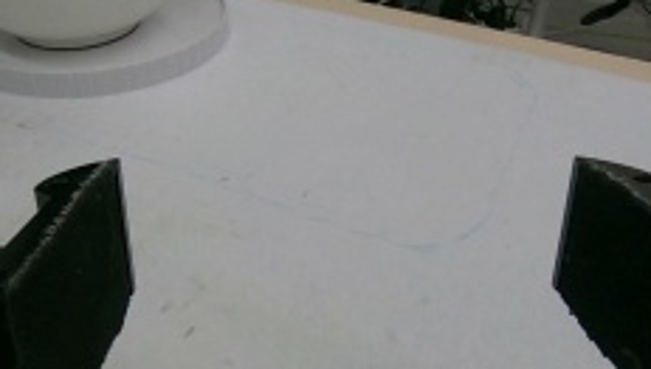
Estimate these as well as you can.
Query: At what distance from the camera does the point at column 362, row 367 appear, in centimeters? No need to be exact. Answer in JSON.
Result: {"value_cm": 20}
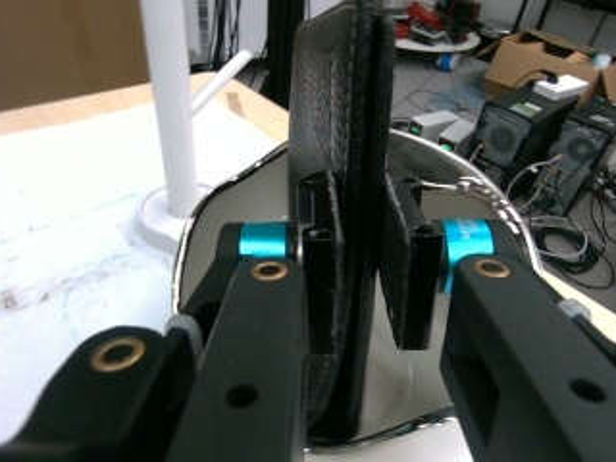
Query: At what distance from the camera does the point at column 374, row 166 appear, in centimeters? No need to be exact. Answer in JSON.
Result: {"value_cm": 10}
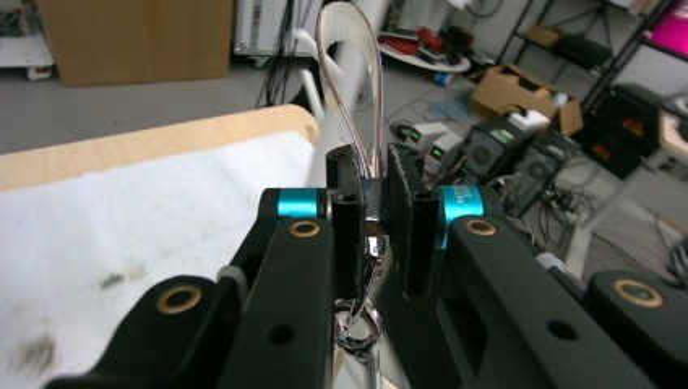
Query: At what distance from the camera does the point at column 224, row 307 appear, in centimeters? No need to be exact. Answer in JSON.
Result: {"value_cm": 6}
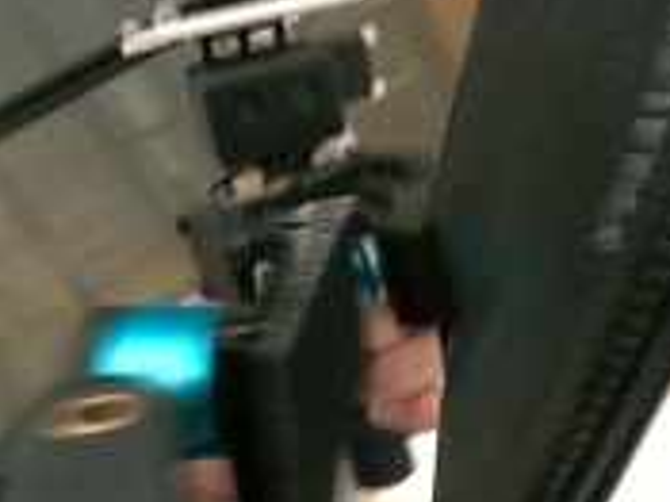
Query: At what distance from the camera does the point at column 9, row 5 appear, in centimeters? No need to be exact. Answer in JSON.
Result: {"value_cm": 173}
